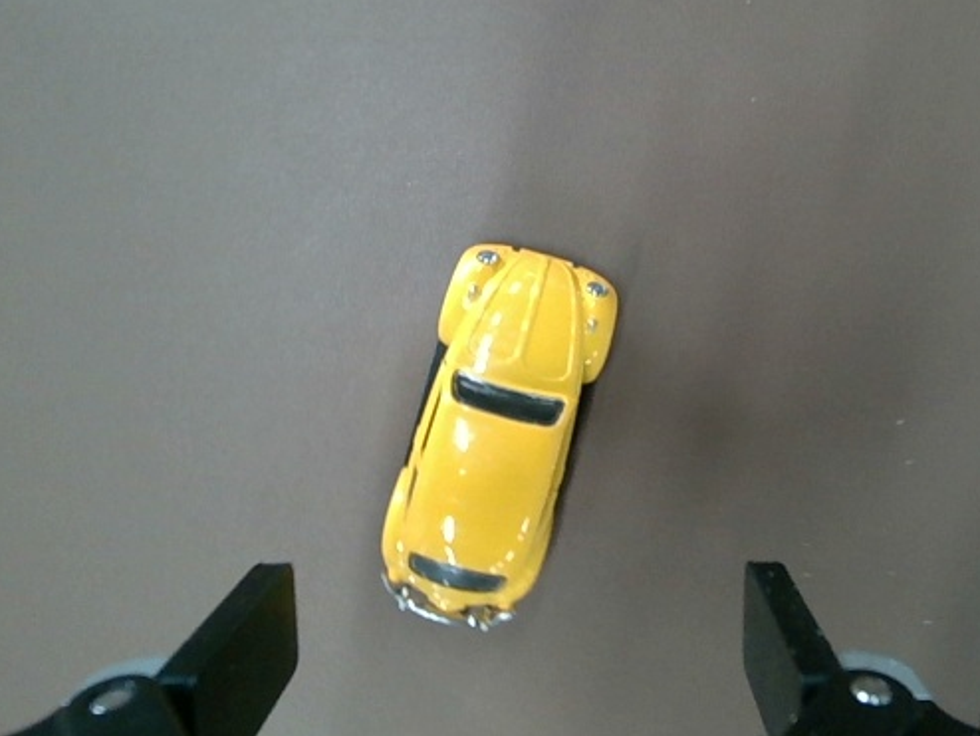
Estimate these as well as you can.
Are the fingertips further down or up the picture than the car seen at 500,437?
down
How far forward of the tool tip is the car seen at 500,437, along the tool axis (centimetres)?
3.5
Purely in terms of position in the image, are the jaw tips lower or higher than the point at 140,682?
higher
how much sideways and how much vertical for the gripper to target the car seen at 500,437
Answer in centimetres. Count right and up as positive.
[-0.7, +2.1]
